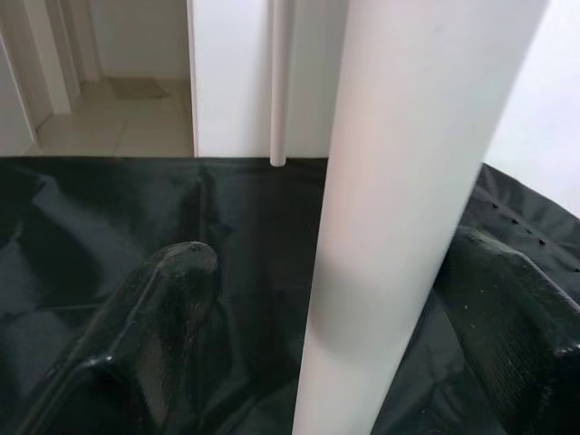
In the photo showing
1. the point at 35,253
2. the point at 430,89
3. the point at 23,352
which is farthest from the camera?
the point at 35,253

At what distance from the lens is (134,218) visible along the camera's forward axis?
1.262ft

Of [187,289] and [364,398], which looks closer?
[187,289]

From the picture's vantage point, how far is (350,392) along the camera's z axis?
4.34 inches

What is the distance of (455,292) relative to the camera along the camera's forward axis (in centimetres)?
8.4

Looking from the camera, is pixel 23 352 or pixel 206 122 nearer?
pixel 23 352

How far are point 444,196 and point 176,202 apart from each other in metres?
0.383

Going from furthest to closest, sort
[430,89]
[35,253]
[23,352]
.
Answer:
[35,253]
[23,352]
[430,89]

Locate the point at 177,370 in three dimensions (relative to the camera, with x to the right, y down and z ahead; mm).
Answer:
(-23, 31, 74)

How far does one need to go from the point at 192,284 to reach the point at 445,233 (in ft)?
0.184

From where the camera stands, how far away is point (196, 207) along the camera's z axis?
0.420 m

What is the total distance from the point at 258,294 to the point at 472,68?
0.937 feet

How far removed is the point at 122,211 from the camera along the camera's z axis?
0.392m

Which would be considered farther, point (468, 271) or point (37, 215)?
point (37, 215)

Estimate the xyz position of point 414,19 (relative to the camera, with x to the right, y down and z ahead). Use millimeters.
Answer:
(20, -32, 59)

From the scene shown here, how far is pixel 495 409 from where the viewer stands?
0.070 metres

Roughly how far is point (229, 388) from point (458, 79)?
245 millimetres

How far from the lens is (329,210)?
3.34 inches

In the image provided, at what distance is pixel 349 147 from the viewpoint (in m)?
0.075

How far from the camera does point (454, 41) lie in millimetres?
59

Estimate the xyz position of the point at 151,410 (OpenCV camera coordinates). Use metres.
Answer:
(-0.024, 0.033, 0.064)

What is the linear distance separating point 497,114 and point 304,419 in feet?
0.383

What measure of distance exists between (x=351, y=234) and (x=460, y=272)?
0.085 ft
